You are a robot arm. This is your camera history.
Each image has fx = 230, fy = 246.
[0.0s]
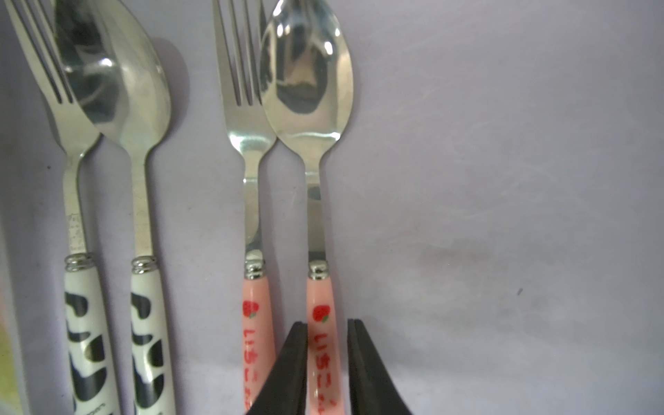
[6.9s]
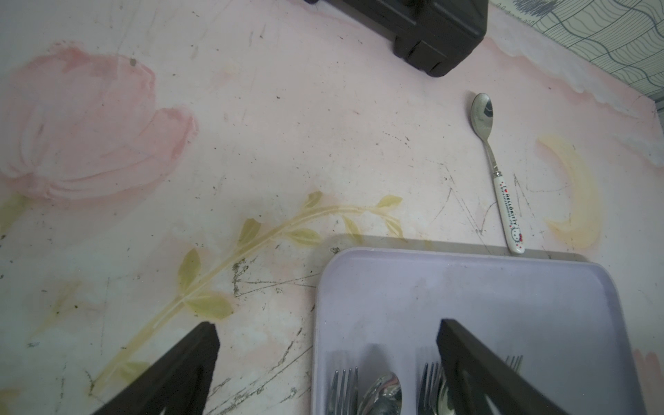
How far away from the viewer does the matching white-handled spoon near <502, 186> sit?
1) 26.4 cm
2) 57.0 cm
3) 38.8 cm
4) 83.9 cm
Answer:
1)
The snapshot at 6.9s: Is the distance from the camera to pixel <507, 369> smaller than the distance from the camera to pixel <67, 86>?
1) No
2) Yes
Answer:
2)
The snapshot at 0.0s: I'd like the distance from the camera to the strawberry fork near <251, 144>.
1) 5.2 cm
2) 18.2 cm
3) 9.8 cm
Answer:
3)
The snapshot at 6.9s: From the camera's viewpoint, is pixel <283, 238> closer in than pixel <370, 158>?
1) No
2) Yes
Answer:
2)
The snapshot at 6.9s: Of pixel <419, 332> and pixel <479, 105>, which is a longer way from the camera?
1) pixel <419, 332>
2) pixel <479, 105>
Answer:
2)
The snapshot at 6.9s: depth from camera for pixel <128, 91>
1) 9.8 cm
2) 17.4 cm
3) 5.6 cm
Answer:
2)
